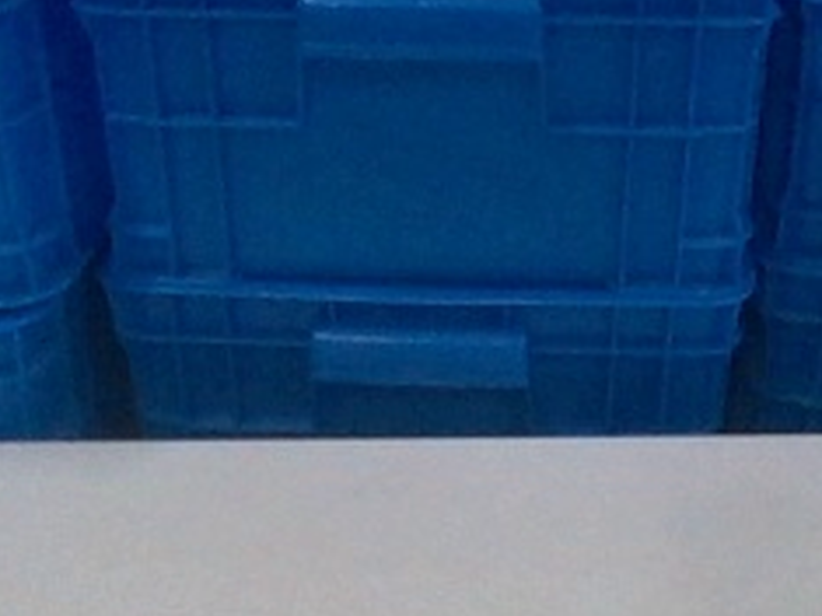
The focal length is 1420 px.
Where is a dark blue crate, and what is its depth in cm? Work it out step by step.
Position in the image: (229, 362)
Edges: (130, 357), (728, 365)
Apparent size = sqrt((728 - 130)**2 + (365 - 357)**2) = 598 px
True size ~ 29.4 cm
Depth = focal length * true size / apparent size = 1420 * 29.4 / 598 = 69.8 cm
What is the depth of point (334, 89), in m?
0.622
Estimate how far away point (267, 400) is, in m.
0.704
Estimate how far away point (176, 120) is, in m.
0.632
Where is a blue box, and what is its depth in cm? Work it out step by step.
Position in the image: (508, 103)
Edges: (96, 44), (764, 65)
Apparent size = sqrt((764 - 96)**2 + (65 - 44)**2) = 668 px
True size ~ 29.2 cm
Depth = focal length * true size / apparent size = 1420 * 29.2 / 668 = 62.1 cm
